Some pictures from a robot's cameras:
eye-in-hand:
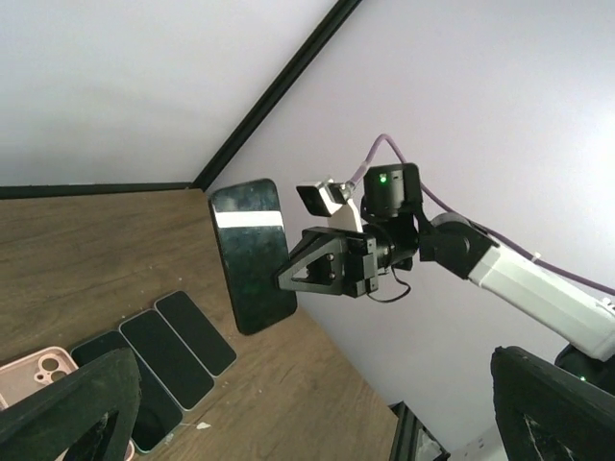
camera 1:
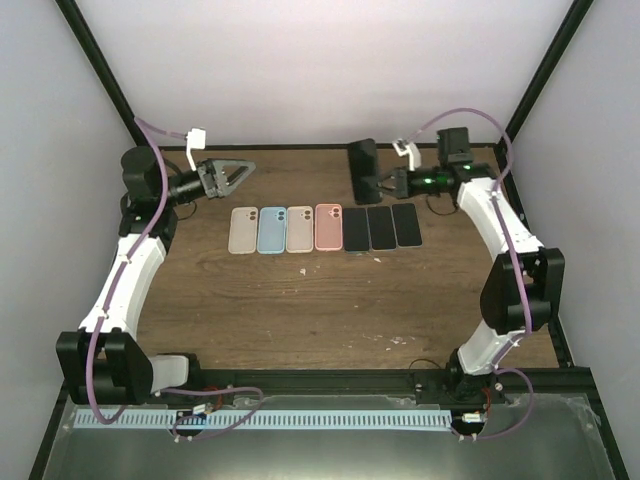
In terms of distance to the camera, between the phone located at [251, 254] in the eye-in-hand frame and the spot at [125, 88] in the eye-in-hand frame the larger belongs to the spot at [125, 88] in the eye-in-hand frame.
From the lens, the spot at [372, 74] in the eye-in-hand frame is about 807 millimeters away.
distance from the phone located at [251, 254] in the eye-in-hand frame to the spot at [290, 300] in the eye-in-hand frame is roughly 70 millimeters
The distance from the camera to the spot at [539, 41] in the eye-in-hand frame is 692 millimeters.
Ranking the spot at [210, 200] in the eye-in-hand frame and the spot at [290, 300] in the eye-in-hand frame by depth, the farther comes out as the spot at [290, 300] in the eye-in-hand frame.
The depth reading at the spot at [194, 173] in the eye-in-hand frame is 935 millimeters.
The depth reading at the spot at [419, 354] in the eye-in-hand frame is 854 millimeters.
